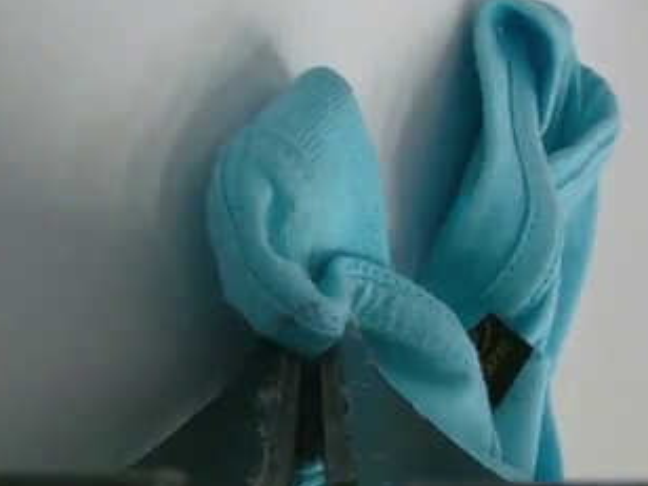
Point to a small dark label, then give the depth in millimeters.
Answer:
(495, 354), 181 millimeters

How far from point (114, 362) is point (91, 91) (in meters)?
0.039

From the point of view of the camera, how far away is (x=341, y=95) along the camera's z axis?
0.131 meters

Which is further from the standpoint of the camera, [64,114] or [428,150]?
[428,150]

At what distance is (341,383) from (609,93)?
0.483 ft

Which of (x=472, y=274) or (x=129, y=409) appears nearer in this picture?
(x=129, y=409)

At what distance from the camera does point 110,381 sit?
4.59 inches

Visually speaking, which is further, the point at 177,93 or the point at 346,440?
the point at 177,93

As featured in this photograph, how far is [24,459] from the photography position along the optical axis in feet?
0.349

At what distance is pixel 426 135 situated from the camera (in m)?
0.182

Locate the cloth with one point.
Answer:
[293, 213]

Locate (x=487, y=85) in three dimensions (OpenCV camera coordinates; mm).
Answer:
(38, -37, 184)

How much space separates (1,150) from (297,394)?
47 millimetres

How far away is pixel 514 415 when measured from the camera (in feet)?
0.596

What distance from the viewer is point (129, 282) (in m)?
0.116

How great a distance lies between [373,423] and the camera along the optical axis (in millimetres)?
90

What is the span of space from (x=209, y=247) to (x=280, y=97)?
2.7 cm

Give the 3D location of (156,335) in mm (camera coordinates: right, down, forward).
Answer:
(-25, 14, 123)

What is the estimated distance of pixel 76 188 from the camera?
105mm
